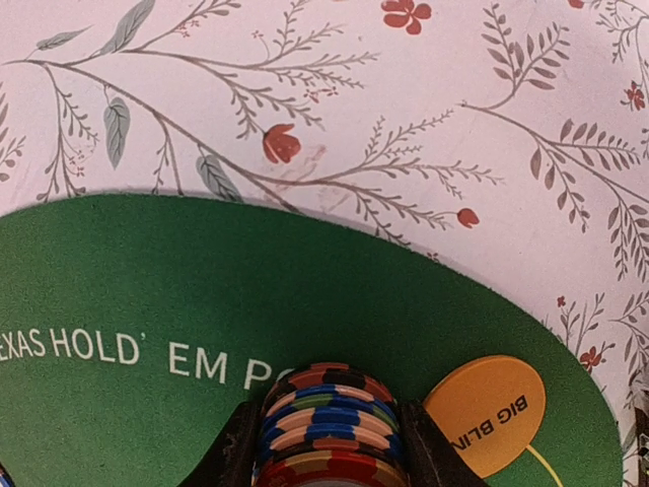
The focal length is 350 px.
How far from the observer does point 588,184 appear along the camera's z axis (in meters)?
0.098

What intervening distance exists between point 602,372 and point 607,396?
14mm

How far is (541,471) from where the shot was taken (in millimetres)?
100

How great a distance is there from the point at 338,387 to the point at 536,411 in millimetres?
75

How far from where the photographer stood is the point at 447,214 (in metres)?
0.096

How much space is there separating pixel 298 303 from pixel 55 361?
92mm

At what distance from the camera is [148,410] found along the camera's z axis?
0.307 feet

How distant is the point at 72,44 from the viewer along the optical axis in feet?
0.293

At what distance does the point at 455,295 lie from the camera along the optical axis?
95 mm

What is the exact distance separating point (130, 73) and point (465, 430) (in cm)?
15.8

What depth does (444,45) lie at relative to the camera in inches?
3.71

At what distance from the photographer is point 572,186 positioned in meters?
0.098

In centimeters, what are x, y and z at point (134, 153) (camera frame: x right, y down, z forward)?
(-5.9, -2.7, 9.2)

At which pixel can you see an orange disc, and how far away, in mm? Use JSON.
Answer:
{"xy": [487, 411], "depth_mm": 94}

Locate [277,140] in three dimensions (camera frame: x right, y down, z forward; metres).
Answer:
(-0.014, -0.028, 0.094)
